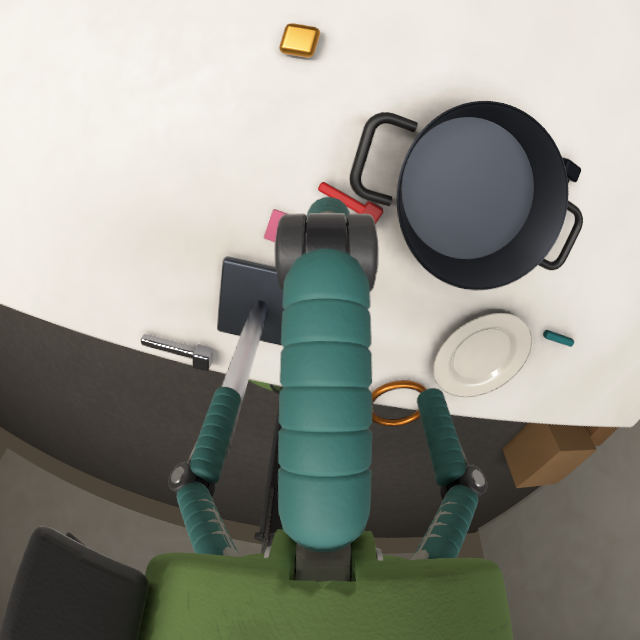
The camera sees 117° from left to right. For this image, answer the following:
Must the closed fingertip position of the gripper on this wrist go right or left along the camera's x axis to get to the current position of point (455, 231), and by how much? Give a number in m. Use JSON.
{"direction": "right", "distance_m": 0.137}

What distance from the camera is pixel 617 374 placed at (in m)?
0.42

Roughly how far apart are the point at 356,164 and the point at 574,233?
244 mm

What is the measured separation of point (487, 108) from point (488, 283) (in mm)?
170

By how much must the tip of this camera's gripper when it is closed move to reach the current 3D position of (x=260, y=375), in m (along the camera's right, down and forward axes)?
(-0.087, 0.064, 0.295)

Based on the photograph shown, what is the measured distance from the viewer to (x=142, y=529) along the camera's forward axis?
3065mm

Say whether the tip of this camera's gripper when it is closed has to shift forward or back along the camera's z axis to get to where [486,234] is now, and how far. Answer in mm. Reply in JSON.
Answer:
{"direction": "forward", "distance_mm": 163}

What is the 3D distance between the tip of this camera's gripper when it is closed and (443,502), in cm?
7.8

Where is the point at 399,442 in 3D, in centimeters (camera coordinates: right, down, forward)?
(50.1, 77.3, 183.0)

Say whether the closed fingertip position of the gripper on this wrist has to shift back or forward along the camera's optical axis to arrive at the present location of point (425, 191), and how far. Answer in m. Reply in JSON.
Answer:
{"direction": "forward", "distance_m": 0.143}

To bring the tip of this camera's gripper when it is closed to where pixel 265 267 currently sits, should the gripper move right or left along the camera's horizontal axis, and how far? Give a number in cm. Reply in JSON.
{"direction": "left", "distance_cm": 6.1}

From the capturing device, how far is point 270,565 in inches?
1.30

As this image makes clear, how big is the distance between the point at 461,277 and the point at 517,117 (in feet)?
0.55

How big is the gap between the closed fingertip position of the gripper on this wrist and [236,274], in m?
0.22

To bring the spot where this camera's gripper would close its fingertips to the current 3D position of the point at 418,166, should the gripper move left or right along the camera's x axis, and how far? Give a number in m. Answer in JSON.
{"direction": "right", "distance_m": 0.089}

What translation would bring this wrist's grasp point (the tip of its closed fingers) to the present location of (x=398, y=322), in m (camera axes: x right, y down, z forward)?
(0.091, -0.010, 0.237)

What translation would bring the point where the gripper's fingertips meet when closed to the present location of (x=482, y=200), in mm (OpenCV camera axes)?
(162, -135, 143)

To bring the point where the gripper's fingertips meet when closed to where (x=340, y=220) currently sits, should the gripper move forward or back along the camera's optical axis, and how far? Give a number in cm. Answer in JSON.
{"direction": "back", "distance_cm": 8.4}

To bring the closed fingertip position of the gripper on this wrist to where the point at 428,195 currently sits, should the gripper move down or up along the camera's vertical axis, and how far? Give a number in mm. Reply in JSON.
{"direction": "up", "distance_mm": 135}

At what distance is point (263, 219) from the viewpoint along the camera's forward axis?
0.30 m
